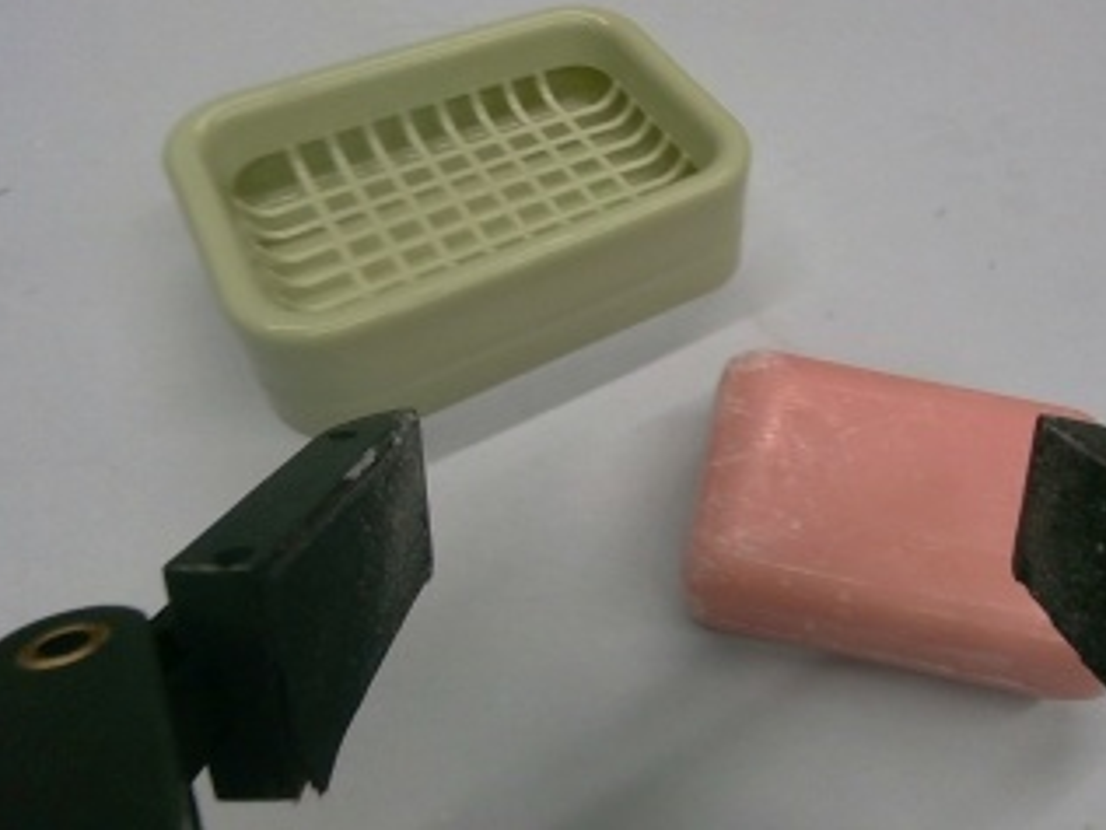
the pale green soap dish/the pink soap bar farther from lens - The pale green soap dish.
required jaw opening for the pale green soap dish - 0.119m.
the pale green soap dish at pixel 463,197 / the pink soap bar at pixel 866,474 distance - 0.117m.
